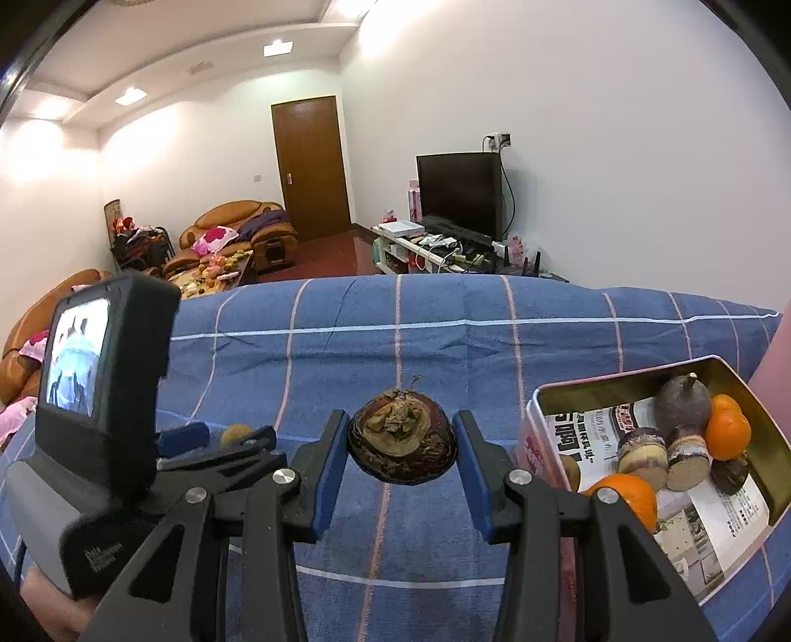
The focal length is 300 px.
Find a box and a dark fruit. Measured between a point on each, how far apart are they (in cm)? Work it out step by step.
Box: at (537, 451), depth ≈ 13.6 cm
Dark fruit: at (402, 440), depth ≈ 10.1 cm
Difference across the image ≈ 7.3 cm
Depth difference = 13.6 − 10.1 = 3.5 cm
Distance = √(difference across the image² + depth difference²) = √(7.3² + 3.5²) = 8.1 cm
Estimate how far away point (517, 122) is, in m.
1.11
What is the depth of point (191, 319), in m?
0.27
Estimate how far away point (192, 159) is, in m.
2.74
